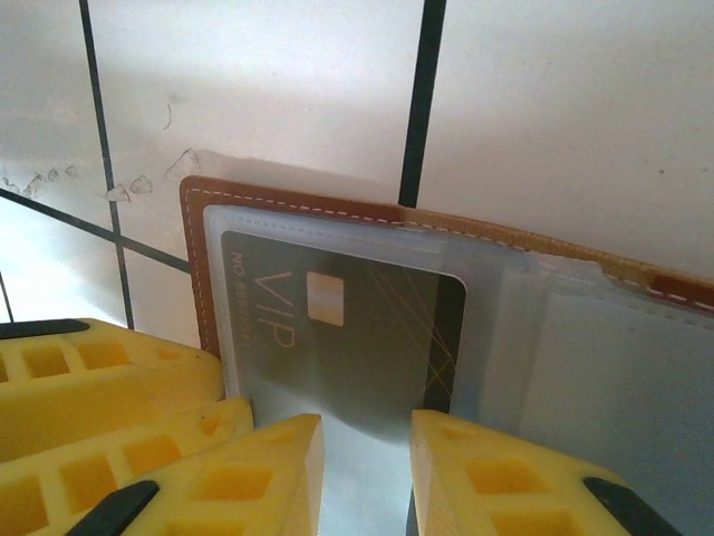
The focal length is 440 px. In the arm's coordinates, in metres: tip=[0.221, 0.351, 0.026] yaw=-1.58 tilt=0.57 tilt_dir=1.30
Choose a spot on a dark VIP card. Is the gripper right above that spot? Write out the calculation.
Dark VIP card: at (355, 334)
Where the gripper would land: (376, 424)
Gap right in the image ~ -0.003 m
Gap up in the image ~ 0.022 m
Image right, in the arm's axes = (cos(yaw), sin(yaw)) = (cos(-1.58), sin(-1.58)) = (-0.009, -1.000)
Image up, in the arm's axes = (-sin(yaw), cos(yaw)) = (1.000, -0.009)
Move = gap right * image right + gap up * image up = -0.003 * (-0.009, -1.000) + 0.022 * (1.000, -0.009) = (0.022, 0.003) m
Goal = tip + move = (0.221, 0.351) + (0.022, 0.003) = (0.243, 0.354) m
Length of the move = sqrt(0.022**2 + 0.003**2) = 0.022 m
Lined up (within 0.02 m)? 0.022 >= 0.02, so no
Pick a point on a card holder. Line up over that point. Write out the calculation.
Card holder: at (594, 367)
Where the gripper would land: (376, 424)
Gap right in the image ~ 0.040 m
Gap up in the image ~ 0.023 m
Image right, in the arm's axes = (cos(yaw), sin(yaw)) = (cos(-1.58), sin(-1.58)) = (-0.009, -1.000)
Image up, in the arm's axes = (-sin(yaw), cos(yaw)) = (1.000, -0.009)
Move = gap right * image right + gap up * image up = 0.040 * (-0.009, -1.000) + 0.023 * (1.000, -0.009) = (0.023, -0.040) m
Goal = tip + move = (0.221, 0.351) + (0.023, -0.040) = (0.244, 0.311) m
Length of the move = sqrt(0.023**2 + (-0.040)**2) = 0.046 m
Lined up before the move (within 0.02 m)? 0.046 >= 0.02, so no
